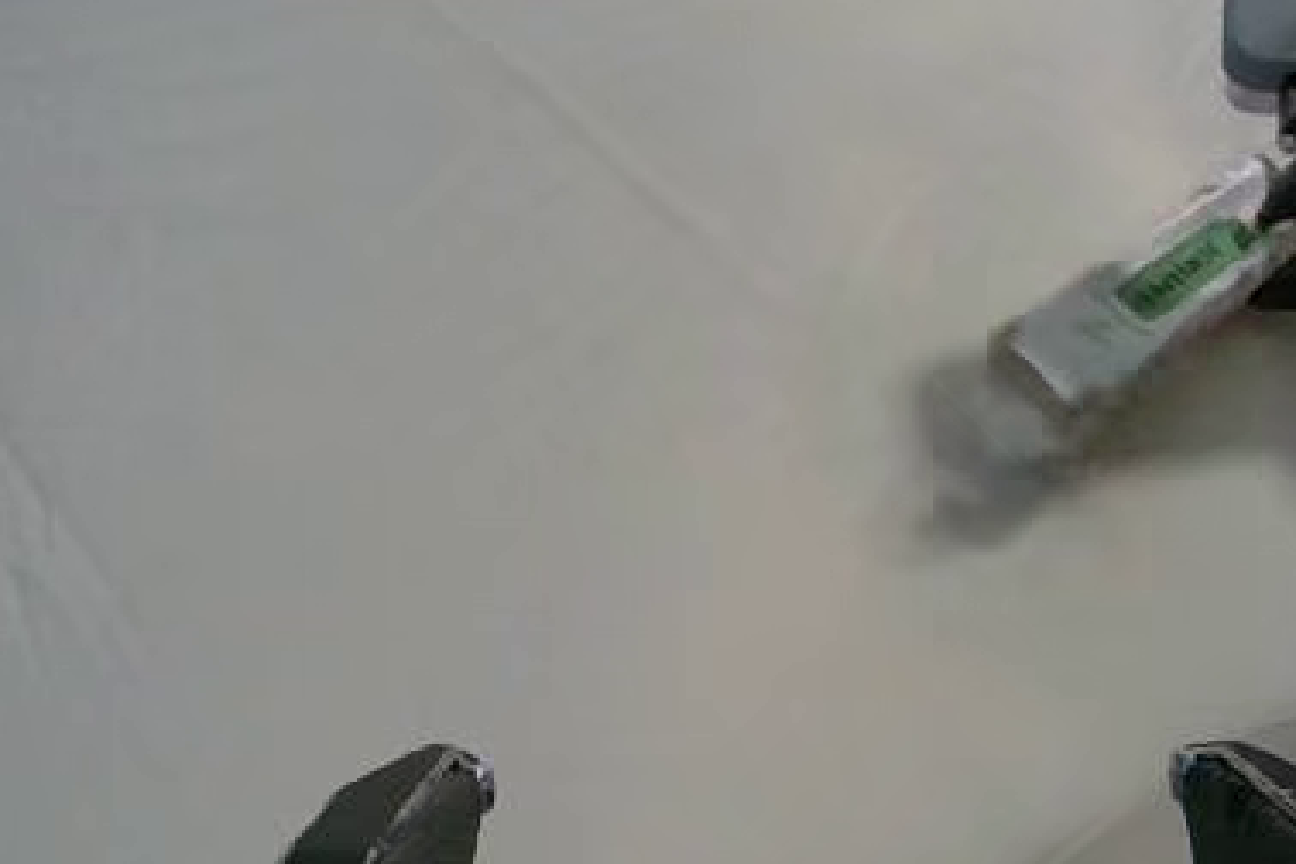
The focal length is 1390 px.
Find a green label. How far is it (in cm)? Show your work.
Position in the image: (1160, 286)
Endpoints: (1130, 307), (1249, 227)
Size in the image = √((1249 - 1130)² + (307 - 227)²) = 143 px
True size ≈ 4.2 cm
Depth = focal length × true size / size in the image = 1390 × 4.2 / 143 = 40.8 cm
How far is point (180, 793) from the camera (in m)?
0.360
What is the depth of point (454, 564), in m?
0.398
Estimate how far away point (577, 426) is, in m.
0.426
